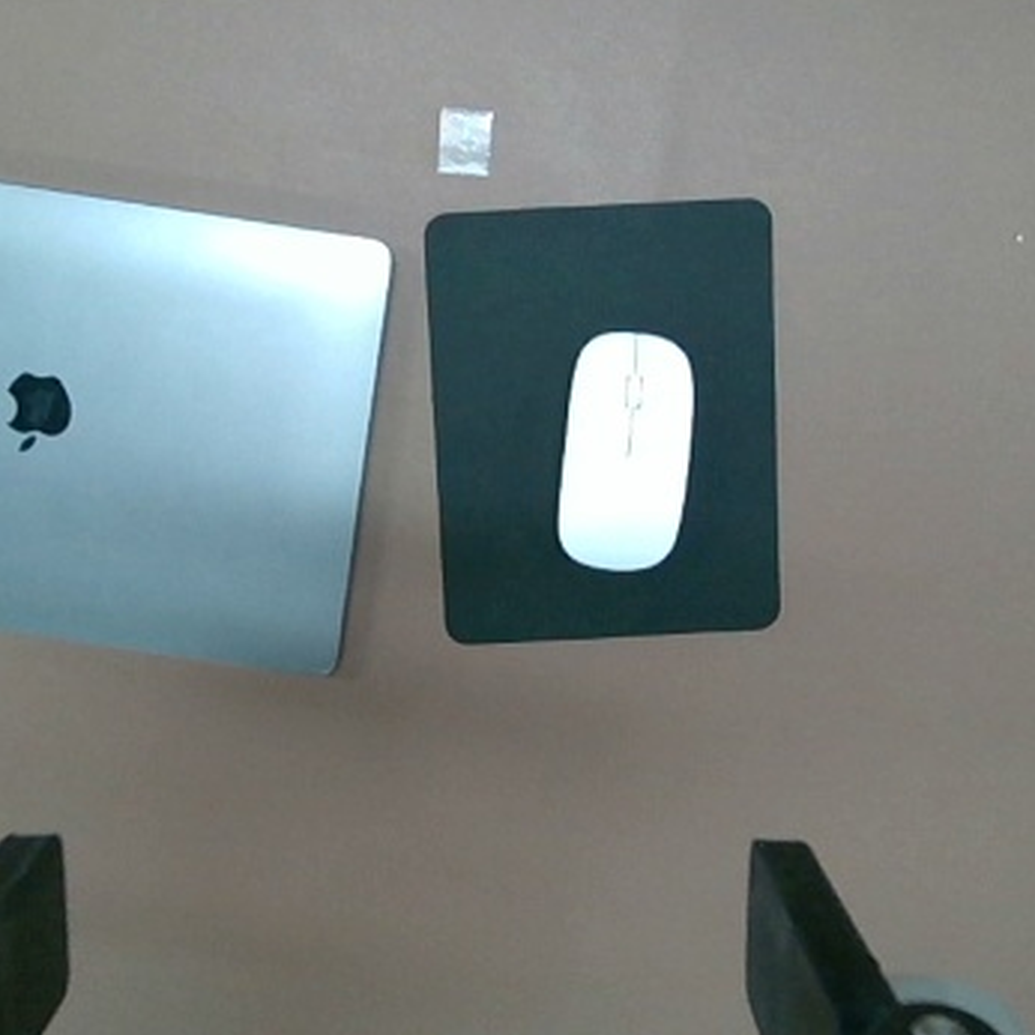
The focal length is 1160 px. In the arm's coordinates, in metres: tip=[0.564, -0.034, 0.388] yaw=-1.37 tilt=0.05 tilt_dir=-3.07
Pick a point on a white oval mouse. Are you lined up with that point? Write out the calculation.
White oval mouse: at (629, 414)
Where the gripper would land: (466, 443)
Gap right in the image ≈ 0.078 m
Gap up in the image ≈ 0.013 m
Image right, in the arm's axes = (cos(yaw), sin(yaw)) = (cos(-1.37), sin(-1.37)) = (0.199, -0.980)
Image up, in the arm's axes = (-sin(yaw), cos(yaw)) = (0.980, 0.199)
Move = gap right × image right + gap up × image up = 0.078 × (0.199, -0.980) + 0.013 × (0.980, 0.199) = (0.028, -0.074) m
New position = tip + move = (0.564, -0.034) + (0.028, -0.074) = (0.592, -0.108) m
Distance to move = √(0.028² + (-0.074)²) = 0.079 m
Lined up (within 0.02 m)? 0.079 ≥ 0.02, so no
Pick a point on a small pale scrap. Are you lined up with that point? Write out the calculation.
Small pale scrap: at (462, 130)
Where the gripper would land: (466, 443)
Gap right in the image ≈ 0.001 m
Gap up in the image ≈ 0.147 m
Image right, in the arm's axes = (cos(yaw), sin(yaw)) = (cos(-1.37), sin(-1.37)) = (0.199, -0.980)
Image up, in the arm's axes = (-sin(yaw), cos(yaw)) = (0.980, 0.199)
Move = gap right × image right + gap up × image up = 0.001 × (0.199, -0.980) + 0.147 × (0.980, 0.199) = (0.144, 0.028) m
New position = tip + move = (0.564, -0.034) + (0.144, 0.028) = (0.708, -0.006) m
Distance to move = √(0.144² + 0.028²) = 0.147 m
Lined up (within 0.02 m)? 0.147 ≥ 0.02, so no
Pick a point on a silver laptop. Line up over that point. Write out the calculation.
Silver laptop: at (49, 414)
Where the gripper would land: (466, 443)
Gap right in the image ≈ -0.195 m
Gap up in the image ≈ 0.019 m
Image right, in the arm's axes = (cos(yaw), sin(yaw)) = (cos(-1.37), sin(-1.37)) = (0.199, -0.980)
Image up, in the arm's axes = (-sin(yaw), cos(yaw)) = (0.980, 0.199)
Move = gap right × image right + gap up × image up = -0.195 × (0.199, -0.980) + 0.019 × (0.980, 0.199) = (-0.020, 0.195) m
New position = tip + move = (0.564, -0.034) + (-0.020, 0.195) = (0.544, 0.161) m
Distance to move = √((-0.020)² + 0.195²) = 0.196 m
Lined up already (within 0.02 m)? 0.196 ≥ 0.02, so no
